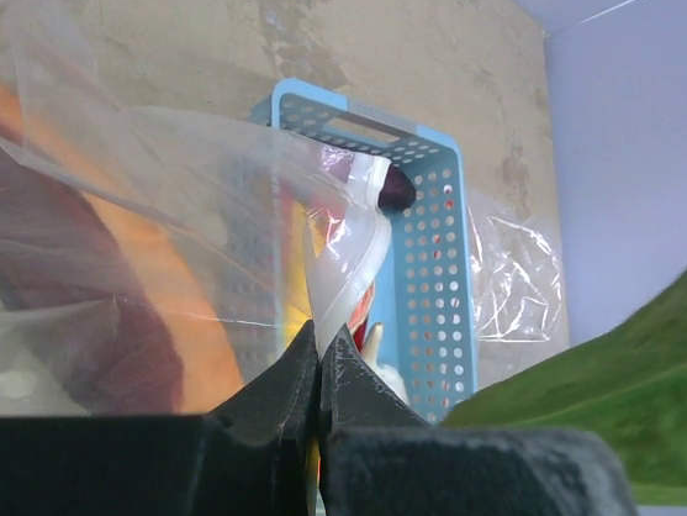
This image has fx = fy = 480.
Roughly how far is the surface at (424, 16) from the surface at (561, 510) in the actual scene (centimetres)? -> Around 62.9 centimetres.
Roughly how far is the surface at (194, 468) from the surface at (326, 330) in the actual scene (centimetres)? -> Around 9.7 centimetres.
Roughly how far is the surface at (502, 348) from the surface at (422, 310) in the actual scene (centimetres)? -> Around 20.3 centimetres.
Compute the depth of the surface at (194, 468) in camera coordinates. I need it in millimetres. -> Around 33 millimetres.
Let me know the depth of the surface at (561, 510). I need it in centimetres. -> Around 2.9 centimetres.
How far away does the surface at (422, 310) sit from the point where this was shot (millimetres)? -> Around 456 millimetres.
